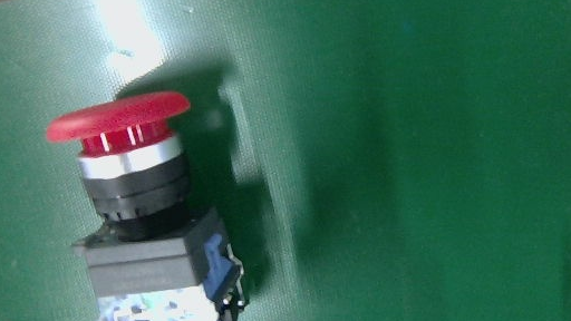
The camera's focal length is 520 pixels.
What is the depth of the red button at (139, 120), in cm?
13.9
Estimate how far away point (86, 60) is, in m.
0.163
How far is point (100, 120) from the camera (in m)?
0.137
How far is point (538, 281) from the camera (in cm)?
16.1
